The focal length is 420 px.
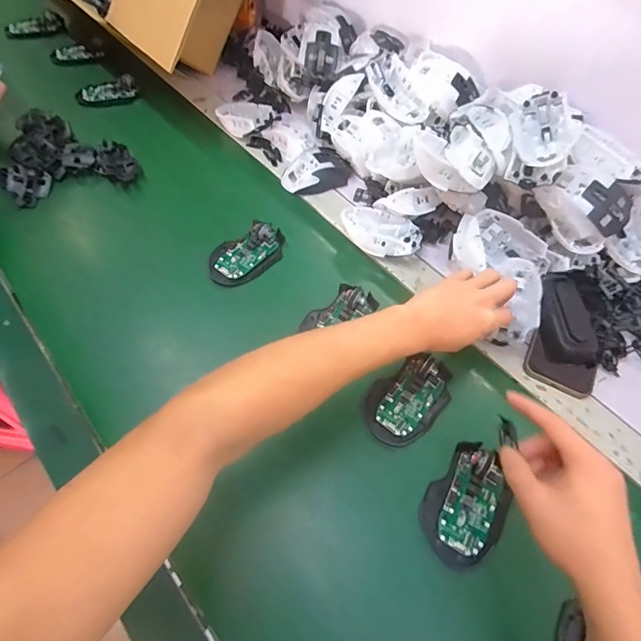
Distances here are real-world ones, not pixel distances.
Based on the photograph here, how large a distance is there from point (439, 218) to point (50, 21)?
954 mm

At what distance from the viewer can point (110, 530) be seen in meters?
0.219

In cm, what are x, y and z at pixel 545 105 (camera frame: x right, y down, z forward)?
(28.0, -26.8, 52.9)

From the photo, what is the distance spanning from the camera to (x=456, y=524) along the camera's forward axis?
404 mm

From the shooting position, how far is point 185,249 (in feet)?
2.498

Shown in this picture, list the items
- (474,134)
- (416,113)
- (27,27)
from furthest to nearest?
(27,27)
(416,113)
(474,134)

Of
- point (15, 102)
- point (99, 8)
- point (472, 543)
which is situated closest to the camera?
point (472, 543)

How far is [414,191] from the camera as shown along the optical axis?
59.1cm

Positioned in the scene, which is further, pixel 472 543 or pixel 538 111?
pixel 538 111

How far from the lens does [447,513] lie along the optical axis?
41.0 cm

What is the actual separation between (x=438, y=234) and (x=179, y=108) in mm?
546

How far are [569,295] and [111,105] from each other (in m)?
0.832

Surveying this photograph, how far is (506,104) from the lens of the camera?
0.581 m

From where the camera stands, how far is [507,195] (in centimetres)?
60.2

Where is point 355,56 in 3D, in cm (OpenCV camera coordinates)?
(5.9, -44.7, 71.7)

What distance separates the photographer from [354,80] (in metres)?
0.666

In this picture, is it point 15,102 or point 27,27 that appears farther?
point 27,27

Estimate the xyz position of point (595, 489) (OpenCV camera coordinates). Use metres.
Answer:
(0.197, 0.121, 0.303)

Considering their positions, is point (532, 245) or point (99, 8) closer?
point (532, 245)

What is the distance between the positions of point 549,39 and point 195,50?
1.773 ft

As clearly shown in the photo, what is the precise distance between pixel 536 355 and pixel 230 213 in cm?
54.3

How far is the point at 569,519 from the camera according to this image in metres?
0.297

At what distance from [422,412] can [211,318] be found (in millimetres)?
489
